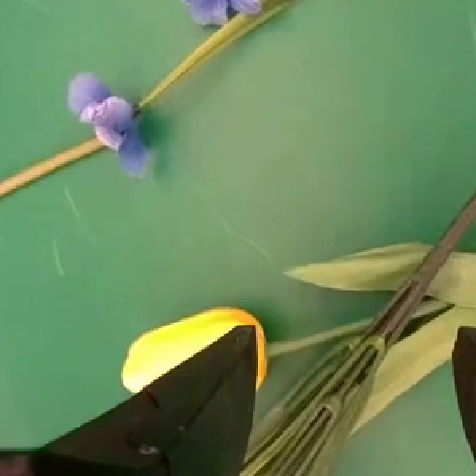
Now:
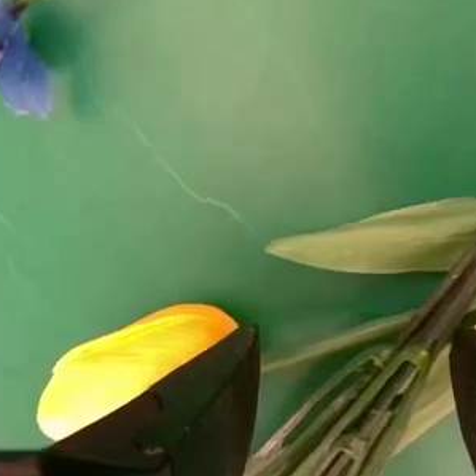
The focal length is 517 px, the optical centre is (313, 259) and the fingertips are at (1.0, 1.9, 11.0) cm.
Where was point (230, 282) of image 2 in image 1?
[254, 294]
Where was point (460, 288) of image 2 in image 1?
[409, 301]
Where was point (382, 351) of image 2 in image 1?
[355, 339]
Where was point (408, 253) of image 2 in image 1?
[374, 278]
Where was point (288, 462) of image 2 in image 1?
[286, 419]
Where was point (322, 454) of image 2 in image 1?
[310, 410]
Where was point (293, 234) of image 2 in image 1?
[301, 262]
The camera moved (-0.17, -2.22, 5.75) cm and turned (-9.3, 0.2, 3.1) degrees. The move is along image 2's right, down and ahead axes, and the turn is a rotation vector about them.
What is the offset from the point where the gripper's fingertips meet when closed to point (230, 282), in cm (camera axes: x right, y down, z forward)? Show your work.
Same point in image 1: (254, 294)
Lens distortion: small
Corrected for the turn = (254, 294) rotated by (9.3, -0.2, -3.1) degrees = (252, 213)
Shift in y = 213 − 282 = -69 px
Pixels from centre = 213 − 259 = -46 px
Depth = (focal length × move down − pixels from centre × move ahead) ÷ shift = (517 × (-2.22) − (-46) × 5.75) ÷ (-69) = (-1147.74 − (-264.5)) ÷ (-69) = -883.24 ÷ (-69) = 12.8 cm
Right of the camera = (x − centre x) × depth ÷ focal length = (230 − 313) × 12.8 ÷ 517 = -2.1 cm
Down from the camera = (y − centre y) × depth ÷ focal length = (282 − 259) × 12.8 ÷ 517 = 0.6 cm
Offset = (right, down, depth) − fingertips = (-2.1, 0.6, 12.8) − (1.0, 1.9, 11.0) = (-3.1, -1.3, 1.8) cm
Between the fingers? no
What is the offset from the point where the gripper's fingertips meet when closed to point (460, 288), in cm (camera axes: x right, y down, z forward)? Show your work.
Same point in image 1: (409, 301)
Lens distortion: small
Corrected for the turn = (409, 301) rotated by (9.3, -0.2, -3.1) degrees = (407, 212)
Shift in y = 212 − 288 = -76 px
Pixels from centre = 212 − 259 = -47 px
Depth = (focal length × move down − pixels from centre × move ahead) ÷ shift = (517 × (-2.22) − (-47) × 5.75) ÷ (-76) = (-1147.74 − (-270.25)) ÷ (-76) = -877.49 ÷ (-76) = 11.5 cm
Right of the camera = (x − centre x) × depth ÷ focal length = (460 − 313) × 11.5 ÷ 517 = 3.3 cm
Down from the camera = (y − centre y) × depth ÷ focal length = (288 − 259) × 11.5 ÷ 517 = 0.6 cm
Offset = (right, down, depth) − fingertips = (3.3, 0.6, 11.5) − (1.0, 1.9, 11.0) = (2.3, -1.3, 0.5) cm
Between the fingers? maybe
